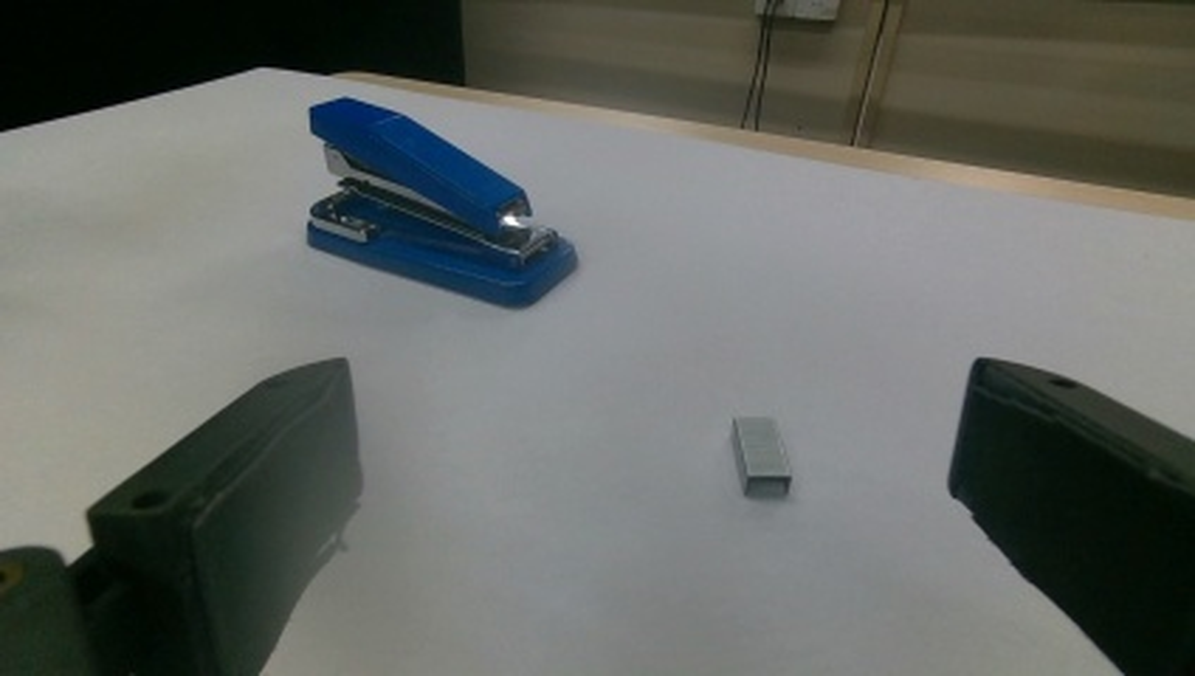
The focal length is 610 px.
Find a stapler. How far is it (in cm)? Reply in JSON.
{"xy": [424, 218], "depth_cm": 27.2}
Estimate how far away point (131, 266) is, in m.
0.284
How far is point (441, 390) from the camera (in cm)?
21.2
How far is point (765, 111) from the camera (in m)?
1.421
